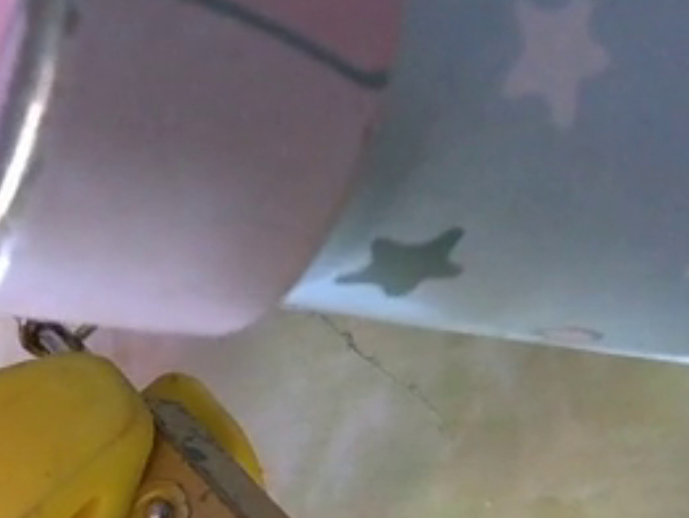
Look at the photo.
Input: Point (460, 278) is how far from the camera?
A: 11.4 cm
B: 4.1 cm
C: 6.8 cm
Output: C
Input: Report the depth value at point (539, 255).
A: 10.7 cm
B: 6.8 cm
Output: B
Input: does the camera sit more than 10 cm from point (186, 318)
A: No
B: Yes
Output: A
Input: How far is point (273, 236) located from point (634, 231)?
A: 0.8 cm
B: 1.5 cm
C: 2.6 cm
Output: C
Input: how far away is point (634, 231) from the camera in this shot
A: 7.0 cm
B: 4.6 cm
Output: A
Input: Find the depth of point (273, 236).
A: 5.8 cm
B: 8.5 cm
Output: A
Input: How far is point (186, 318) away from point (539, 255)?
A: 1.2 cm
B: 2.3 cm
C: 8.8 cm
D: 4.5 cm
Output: B
